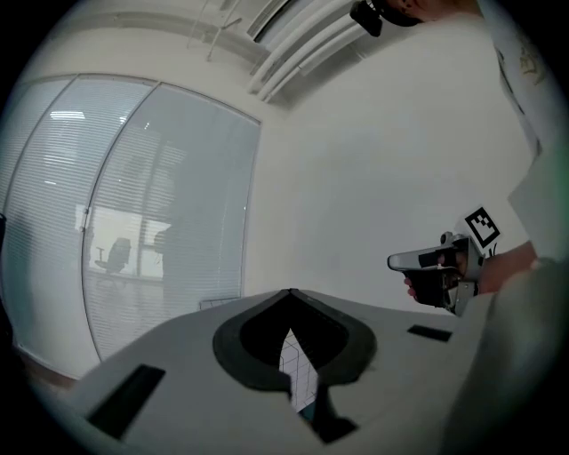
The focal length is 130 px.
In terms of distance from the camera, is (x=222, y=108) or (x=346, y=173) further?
(x=222, y=108)

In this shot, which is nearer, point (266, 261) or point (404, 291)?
point (404, 291)

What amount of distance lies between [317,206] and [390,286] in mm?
629

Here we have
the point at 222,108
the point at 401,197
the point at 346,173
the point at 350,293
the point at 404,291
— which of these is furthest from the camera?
the point at 222,108

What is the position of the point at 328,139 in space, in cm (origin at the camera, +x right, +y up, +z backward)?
(32.8, 66.7, -89.3)

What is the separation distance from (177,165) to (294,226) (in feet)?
3.046

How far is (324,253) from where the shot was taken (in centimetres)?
78.4

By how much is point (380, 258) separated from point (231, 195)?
99.4cm

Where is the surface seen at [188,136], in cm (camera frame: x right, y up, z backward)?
(-69.8, 64.4, -72.6)

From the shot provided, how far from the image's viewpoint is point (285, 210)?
44.87 inches

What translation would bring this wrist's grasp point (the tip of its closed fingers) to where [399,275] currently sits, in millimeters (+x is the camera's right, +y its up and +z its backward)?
(493, -166, -353)

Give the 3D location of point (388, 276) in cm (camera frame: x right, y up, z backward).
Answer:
(47.0, -23.1, -49.9)

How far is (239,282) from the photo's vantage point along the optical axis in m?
0.895

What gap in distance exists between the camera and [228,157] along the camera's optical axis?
36.66 inches

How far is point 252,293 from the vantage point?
93.4 centimetres

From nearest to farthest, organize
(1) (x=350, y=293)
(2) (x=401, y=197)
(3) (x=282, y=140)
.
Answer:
(2) (x=401, y=197) → (1) (x=350, y=293) → (3) (x=282, y=140)

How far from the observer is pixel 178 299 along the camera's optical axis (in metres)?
0.622

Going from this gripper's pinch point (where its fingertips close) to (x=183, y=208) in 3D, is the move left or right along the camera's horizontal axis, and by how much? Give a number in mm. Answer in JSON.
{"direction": "left", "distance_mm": 638}

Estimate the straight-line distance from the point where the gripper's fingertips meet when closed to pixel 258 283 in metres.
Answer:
0.972

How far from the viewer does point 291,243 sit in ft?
3.334

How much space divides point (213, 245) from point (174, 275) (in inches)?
12.14

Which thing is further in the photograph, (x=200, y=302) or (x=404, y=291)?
(x=200, y=302)

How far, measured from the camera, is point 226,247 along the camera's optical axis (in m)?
0.868

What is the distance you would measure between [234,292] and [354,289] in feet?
2.534

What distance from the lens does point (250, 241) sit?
3.216ft

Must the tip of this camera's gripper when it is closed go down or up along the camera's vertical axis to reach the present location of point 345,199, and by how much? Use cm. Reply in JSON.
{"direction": "up", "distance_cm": 21.0}

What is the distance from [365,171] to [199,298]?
49.58 inches
